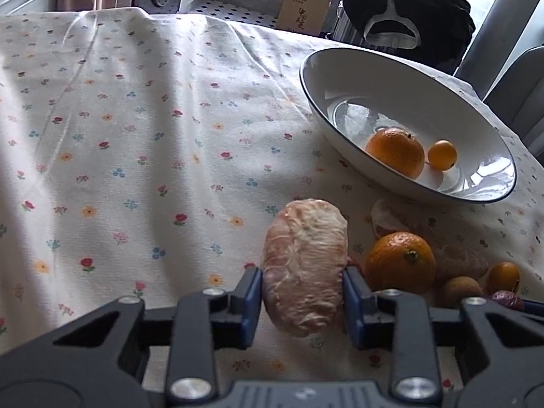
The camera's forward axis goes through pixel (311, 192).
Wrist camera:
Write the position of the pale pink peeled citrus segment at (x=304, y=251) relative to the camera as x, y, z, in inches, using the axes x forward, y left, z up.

(5.4, 0.0, -0.9)

